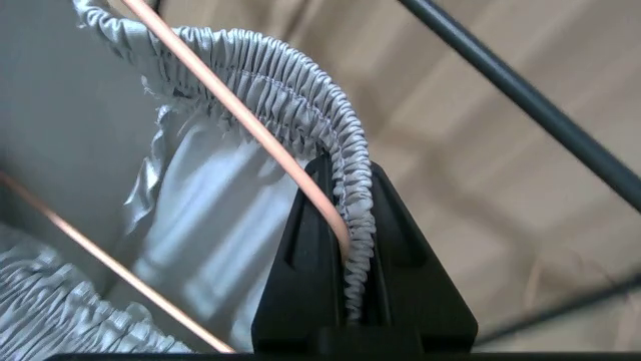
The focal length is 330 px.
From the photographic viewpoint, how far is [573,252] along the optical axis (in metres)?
0.60

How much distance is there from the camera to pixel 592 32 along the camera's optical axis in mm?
450

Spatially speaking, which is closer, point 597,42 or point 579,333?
point 597,42

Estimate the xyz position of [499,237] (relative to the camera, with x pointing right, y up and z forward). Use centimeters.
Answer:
(35.3, -10.7, 64.6)

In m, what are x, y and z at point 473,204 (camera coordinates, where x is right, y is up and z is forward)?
(0.301, -0.041, 0.647)

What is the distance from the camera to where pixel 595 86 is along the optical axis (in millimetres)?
474

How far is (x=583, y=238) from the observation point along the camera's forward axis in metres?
0.58

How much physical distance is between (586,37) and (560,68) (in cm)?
4.7

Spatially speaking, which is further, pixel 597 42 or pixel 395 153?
pixel 395 153

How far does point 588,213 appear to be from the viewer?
0.56 m

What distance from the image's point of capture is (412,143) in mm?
644

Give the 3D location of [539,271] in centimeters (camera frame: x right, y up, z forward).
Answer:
(43.1, -17.3, 64.3)

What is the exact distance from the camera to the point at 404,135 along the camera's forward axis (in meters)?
0.64

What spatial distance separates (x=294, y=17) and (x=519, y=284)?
701mm

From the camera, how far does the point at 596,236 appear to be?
0.57 meters

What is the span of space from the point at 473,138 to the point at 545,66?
0.15 metres

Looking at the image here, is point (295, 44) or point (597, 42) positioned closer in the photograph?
point (597, 42)

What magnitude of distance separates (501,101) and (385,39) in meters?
0.22

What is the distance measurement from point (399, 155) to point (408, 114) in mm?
88

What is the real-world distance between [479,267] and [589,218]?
22.0 centimetres

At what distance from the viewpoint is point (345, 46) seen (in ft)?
1.98
